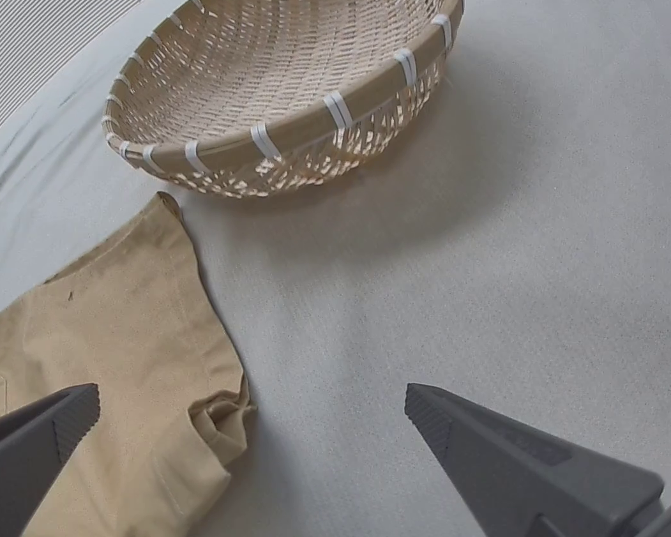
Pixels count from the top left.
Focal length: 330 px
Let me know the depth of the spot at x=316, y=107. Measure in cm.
It's roughly 12.4 centimeters from the lens.
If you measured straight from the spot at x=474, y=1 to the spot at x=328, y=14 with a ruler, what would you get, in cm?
Close to 13.8 centimeters.
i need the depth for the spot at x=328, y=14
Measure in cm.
26.7 centimeters, roughly.
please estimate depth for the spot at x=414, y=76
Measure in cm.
Roughly 13.1 centimeters.
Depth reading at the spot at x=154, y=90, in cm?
24.4 centimeters or so.
